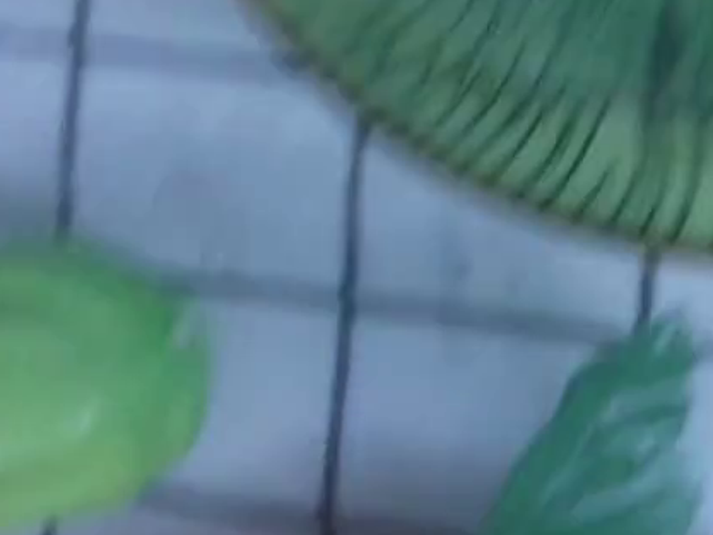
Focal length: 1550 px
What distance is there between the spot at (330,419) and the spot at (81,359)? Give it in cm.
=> About 4.4 centimetres, straight-line.
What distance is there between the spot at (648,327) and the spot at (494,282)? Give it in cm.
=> About 2.6 centimetres, straight-line.
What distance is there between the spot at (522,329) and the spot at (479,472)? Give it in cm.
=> About 2.4 centimetres, straight-line.
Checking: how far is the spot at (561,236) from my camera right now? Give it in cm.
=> The camera is 23.9 centimetres from the spot at (561,236).
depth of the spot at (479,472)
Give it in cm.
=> Estimated at 24.2 centimetres.
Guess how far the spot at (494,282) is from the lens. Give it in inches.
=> Looks like 9.5 inches.
